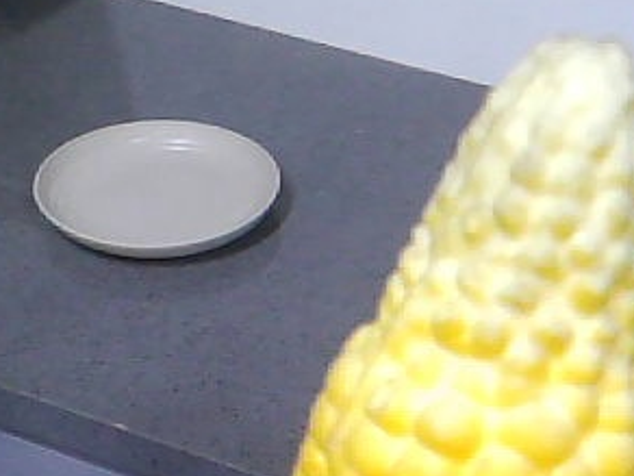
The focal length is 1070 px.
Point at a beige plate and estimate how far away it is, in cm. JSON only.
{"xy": [157, 188], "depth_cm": 92.1}
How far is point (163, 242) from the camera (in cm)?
84.5
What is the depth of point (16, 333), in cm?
77.9
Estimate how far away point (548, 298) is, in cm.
9.9
